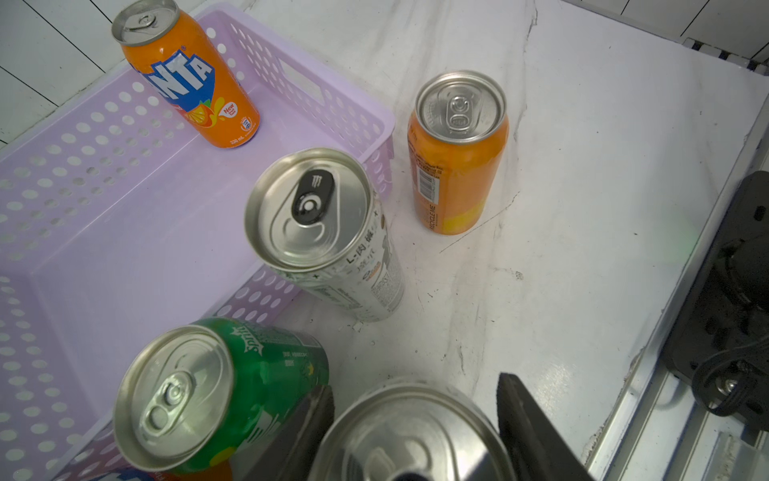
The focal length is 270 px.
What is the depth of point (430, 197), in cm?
19.3
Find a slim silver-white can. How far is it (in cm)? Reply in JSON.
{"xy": [316, 216], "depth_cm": 10.3}
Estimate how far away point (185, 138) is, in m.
0.308
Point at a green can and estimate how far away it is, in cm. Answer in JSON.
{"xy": [216, 391], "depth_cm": 11.6}
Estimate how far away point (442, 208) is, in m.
0.200
